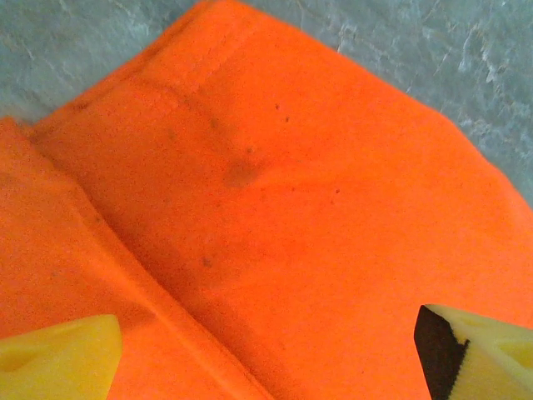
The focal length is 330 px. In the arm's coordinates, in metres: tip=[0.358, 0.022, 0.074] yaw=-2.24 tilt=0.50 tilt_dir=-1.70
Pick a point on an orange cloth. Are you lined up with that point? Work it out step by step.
Orange cloth: pixel (295, 202)
Spot straight below the gripper: (210, 254)
Offset right in the picture ≈ 0.043 m
Offset up in the picture ≈ 0.020 m
Picture right, in the arm's axes = (cos(yaw), sin(yaw)) = (cos(-2.24), sin(-2.24)) = (-0.620, -0.784)
Picture up, in the arm's axes = (-sin(yaw), cos(yaw)) = (0.784, -0.620)
Move = offset right · picture right + offset up · picture up = 0.043 · (-0.620, -0.784) + 0.020 · (0.784, -0.620) = (-0.011, -0.046) m
New position = tip + move = (0.358, 0.022) + (-0.011, -0.046) = (0.347, -0.024) m
Distance to move = √((-0.011)² + (-0.046)²) = 0.047 m
Lined up (within 0.02 m)? 0.047 ≥ 0.02, so no
